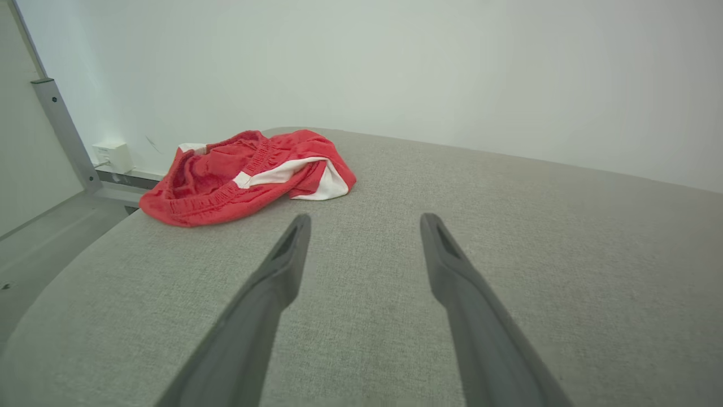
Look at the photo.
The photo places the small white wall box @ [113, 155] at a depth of 31.8 inches.
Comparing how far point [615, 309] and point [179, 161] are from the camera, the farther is point [179, 161].
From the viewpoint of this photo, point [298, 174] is 11.6 inches away.
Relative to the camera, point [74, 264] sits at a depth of 9.4 inches.
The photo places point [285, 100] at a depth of 26.7 inches.
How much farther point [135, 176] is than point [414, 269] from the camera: 24.1 inches.
